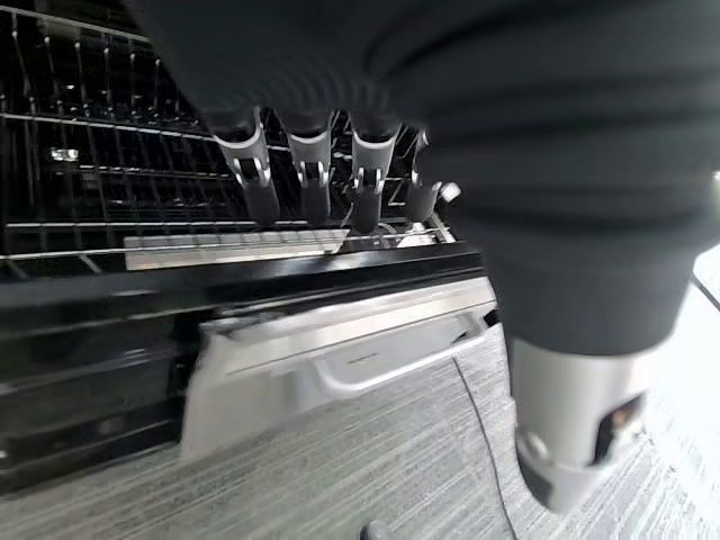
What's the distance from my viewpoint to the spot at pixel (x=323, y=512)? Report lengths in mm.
I'd say 652 mm.

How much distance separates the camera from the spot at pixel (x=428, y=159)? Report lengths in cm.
6.6 cm or so.

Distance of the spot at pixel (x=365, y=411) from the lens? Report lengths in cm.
Close to 79.5 cm.

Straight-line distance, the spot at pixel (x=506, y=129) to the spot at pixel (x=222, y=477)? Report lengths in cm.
It comes to 70.4 cm.

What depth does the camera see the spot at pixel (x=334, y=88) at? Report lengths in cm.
It's roughly 6.5 cm from the lens.

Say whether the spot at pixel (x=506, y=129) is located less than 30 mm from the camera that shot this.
No

